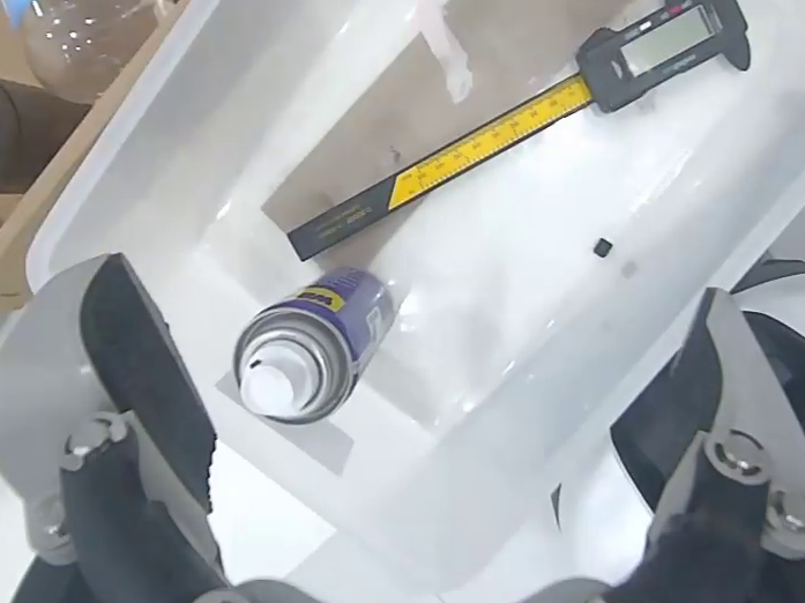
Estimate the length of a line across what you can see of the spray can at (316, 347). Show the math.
True size: about 4.1 cm
Endpoints: (288, 298), (346, 400)
Size in the image = sqrt((346 - 288)^2 + (400 - 298)^2) = 117 px
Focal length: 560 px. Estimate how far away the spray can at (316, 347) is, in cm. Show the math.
Distance from the camera = focal length * true size / size in the image = 560 * 4.1 / 117 = 19.6 cm
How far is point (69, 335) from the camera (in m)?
0.092
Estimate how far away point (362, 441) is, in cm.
29.1
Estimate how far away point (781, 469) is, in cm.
8.4
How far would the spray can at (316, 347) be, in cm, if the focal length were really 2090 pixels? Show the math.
Distance from the camera = focal length * true size / size in the image = 2090 * 4.1 / 117 = 73.2 cm
